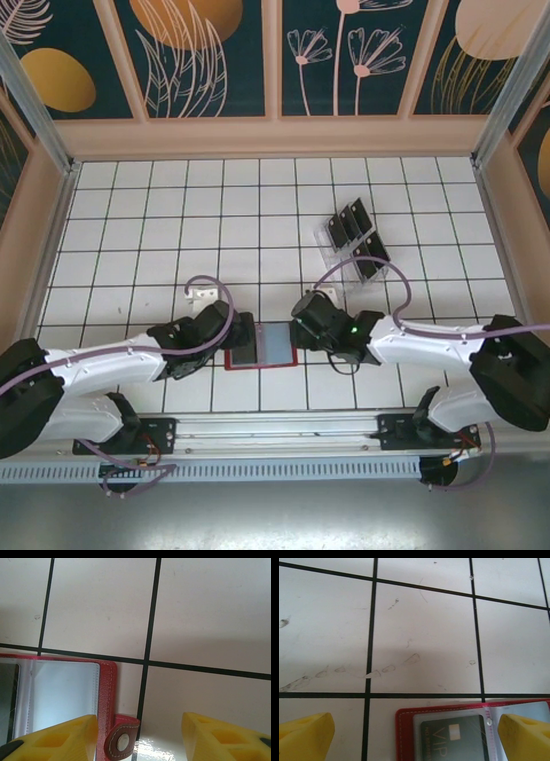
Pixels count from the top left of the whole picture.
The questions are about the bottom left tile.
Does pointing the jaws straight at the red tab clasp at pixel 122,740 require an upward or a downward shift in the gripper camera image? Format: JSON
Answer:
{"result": "down"}
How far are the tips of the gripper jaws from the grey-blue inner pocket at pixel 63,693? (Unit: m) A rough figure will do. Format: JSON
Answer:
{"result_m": 0.08}
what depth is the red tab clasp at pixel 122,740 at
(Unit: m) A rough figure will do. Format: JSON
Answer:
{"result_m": 0.11}
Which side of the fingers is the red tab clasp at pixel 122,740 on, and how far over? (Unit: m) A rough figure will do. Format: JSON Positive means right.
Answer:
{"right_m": -0.01}
